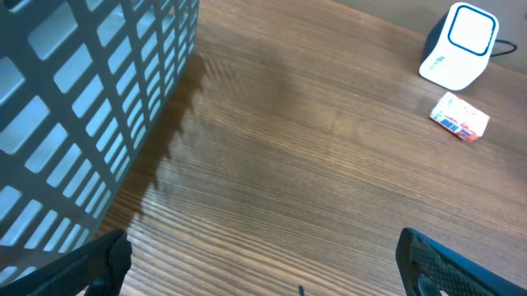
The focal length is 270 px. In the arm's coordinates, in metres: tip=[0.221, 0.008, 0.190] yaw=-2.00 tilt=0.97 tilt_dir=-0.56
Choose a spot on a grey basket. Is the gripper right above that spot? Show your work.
Grey basket: pixel (94, 53)
Going straight down, the gripper lands at: (223, 276)
Offset right in the image ≈ -0.089 m
Offset up in the image ≈ 0.097 m
Image right, in the arm's axes = (cos(yaw), sin(yaw)) = (cos(-2.00), sin(-2.00)) = (-0.416, -0.909)
Image up, in the arm's axes = (-sin(yaw), cos(yaw)) = (0.909, -0.416)
Move = offset right × image right + offset up × image up = -0.089 × (-0.416, -0.909) + 0.097 × (0.909, -0.416) = (0.125, 0.041) m
Target = tip + move = (0.221, 0.008) + (0.125, 0.041) = (0.346, 0.049) m
Length of the move = √(0.125² + 0.041²) = 0.132 m
Lined up (within 0.02 m)? 0.132 ≥ 0.02, so no
